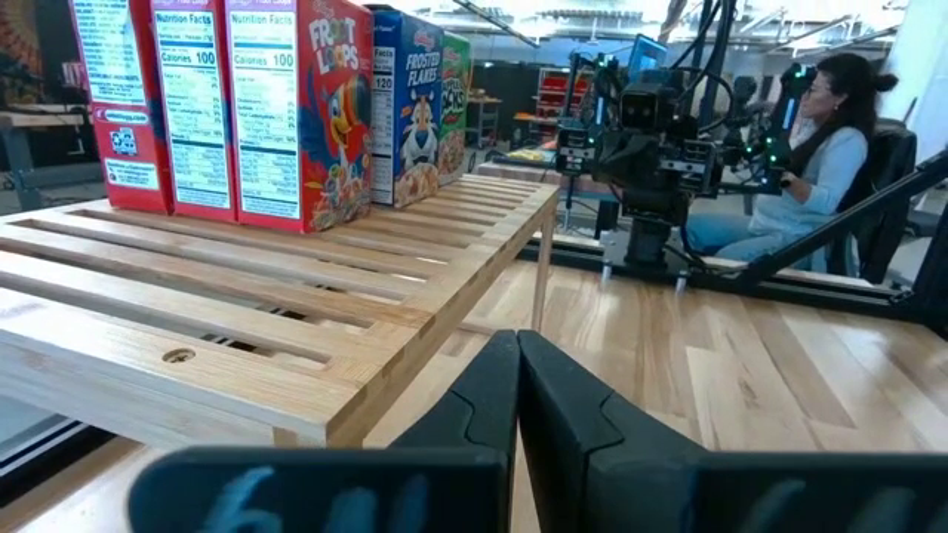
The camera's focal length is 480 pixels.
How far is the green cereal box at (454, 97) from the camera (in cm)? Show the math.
Real span ≈ 11.8 cm
Edge pixels: (452, 180), (457, 36)
Span in the image = √((457 − 452)² + (180 − 36)²) = 144 px
Distance = focal length × real span ÷ span in the image = 480 × 11.8 ÷ 144 = 39.3 cm
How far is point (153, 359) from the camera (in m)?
0.137
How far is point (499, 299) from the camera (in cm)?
62.4
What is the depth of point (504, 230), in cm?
30.2
